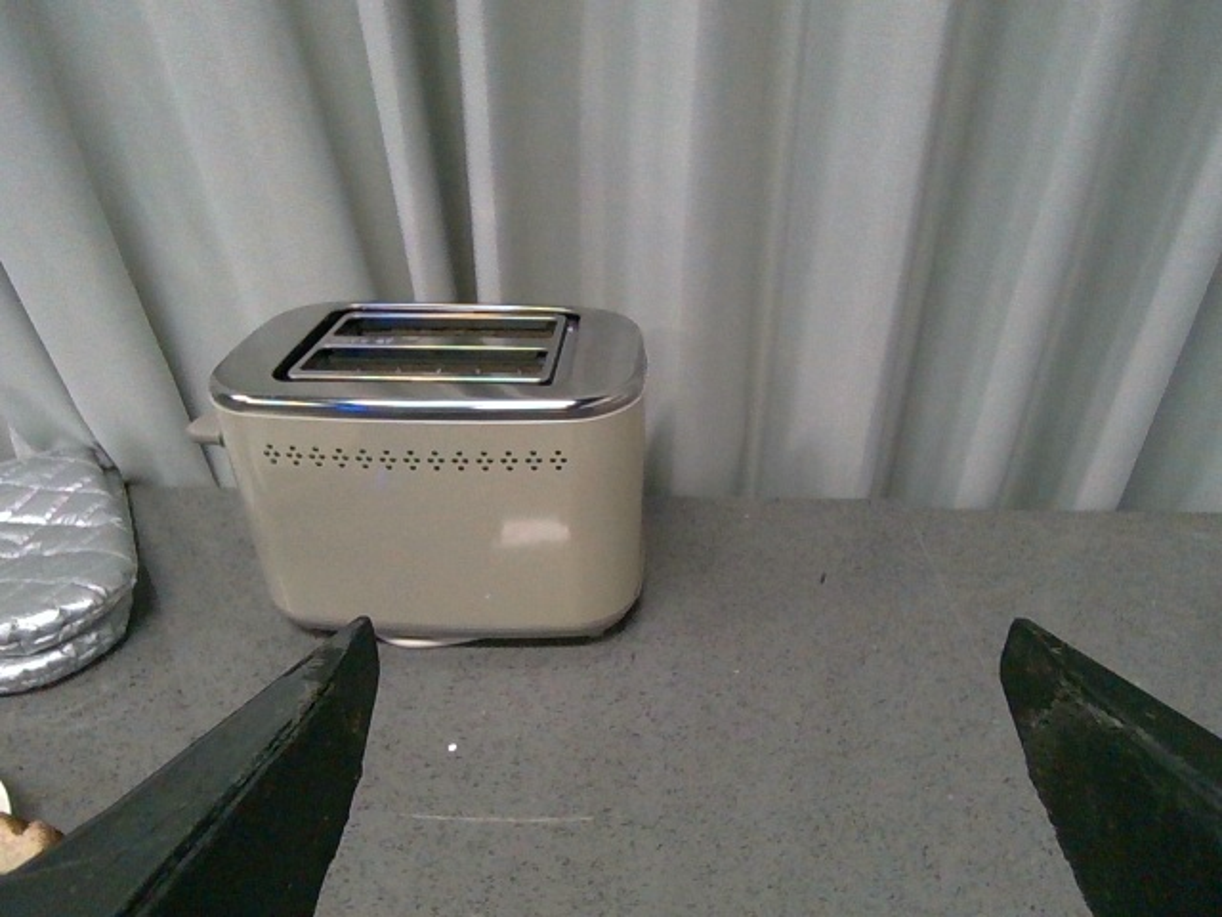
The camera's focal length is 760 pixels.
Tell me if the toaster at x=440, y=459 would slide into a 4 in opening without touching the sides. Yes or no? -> No
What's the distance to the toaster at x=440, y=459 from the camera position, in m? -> Maybe 0.416 m.
